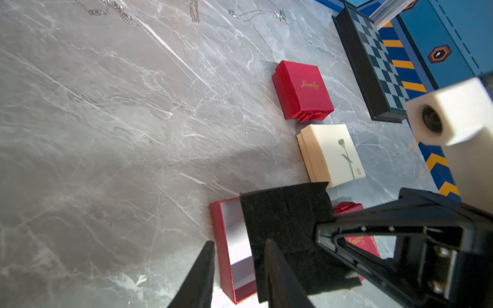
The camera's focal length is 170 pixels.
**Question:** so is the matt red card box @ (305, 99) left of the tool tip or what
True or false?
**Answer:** False.

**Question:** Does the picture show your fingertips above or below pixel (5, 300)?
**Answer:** Above.

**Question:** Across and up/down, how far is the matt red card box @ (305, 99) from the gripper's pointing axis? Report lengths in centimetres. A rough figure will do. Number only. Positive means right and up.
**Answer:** [10, 3]

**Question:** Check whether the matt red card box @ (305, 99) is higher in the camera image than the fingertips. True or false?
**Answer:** True.

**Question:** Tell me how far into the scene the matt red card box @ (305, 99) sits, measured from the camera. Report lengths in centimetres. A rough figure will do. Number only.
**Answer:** 26

